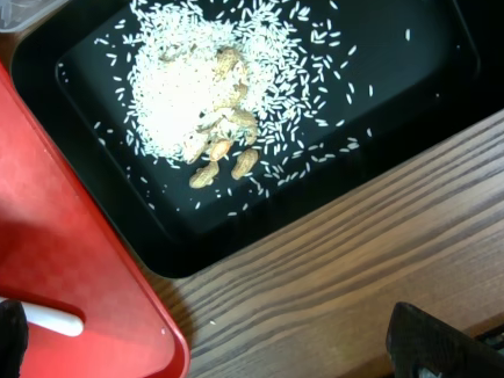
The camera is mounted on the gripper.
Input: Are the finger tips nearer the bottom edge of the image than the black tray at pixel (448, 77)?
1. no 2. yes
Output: 2
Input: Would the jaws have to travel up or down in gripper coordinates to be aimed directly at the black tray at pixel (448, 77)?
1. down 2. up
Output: 2
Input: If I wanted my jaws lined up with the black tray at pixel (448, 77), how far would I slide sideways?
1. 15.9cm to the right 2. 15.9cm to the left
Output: 1
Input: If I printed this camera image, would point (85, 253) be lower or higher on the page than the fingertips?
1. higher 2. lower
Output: 1
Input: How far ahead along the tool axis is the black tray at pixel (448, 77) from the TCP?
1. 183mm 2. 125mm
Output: 1
